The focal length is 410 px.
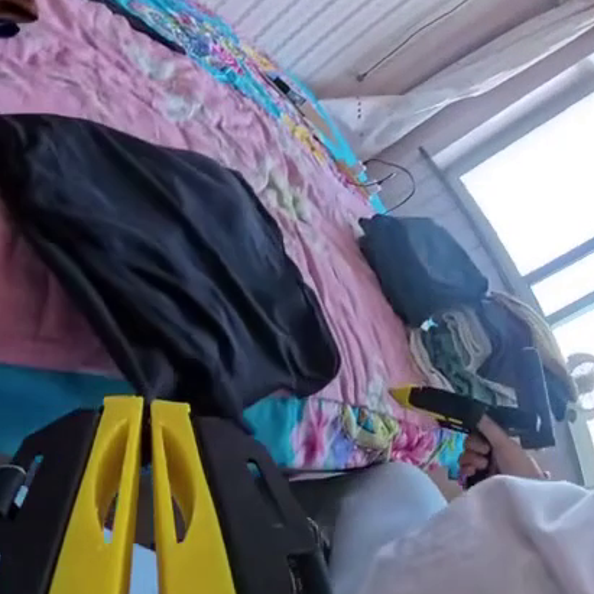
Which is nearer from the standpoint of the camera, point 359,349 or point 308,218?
point 359,349

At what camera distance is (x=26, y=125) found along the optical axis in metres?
0.309

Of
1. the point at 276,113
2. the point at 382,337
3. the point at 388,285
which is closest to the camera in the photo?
the point at 382,337

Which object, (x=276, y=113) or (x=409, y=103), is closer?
(x=276, y=113)

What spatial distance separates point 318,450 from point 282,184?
2.034 ft

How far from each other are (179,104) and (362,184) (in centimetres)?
123.4

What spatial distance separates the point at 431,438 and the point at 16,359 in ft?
3.299

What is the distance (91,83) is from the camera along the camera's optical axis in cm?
53.5

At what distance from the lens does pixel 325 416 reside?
2.025ft

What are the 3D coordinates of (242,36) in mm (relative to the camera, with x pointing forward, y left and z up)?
(2060, 186, 1431)

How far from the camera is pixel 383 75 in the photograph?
2693mm

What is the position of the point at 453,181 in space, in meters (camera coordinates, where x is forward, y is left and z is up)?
(2.812, -1.099, 0.809)

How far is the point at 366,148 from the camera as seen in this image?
2867 millimetres

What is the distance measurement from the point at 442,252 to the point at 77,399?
45.10 inches

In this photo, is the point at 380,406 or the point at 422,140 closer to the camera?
the point at 380,406

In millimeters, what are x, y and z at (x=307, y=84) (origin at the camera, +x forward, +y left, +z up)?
(2636, -148, 1403)

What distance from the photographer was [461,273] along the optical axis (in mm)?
1223

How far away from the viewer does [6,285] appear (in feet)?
0.875

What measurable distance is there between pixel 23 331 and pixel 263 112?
3.997ft

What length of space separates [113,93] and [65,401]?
507mm

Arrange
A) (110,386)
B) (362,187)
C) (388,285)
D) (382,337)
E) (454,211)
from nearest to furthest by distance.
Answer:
(110,386) < (382,337) < (388,285) < (362,187) < (454,211)

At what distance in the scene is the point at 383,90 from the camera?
276.9cm

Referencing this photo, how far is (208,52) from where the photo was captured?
127.6 centimetres
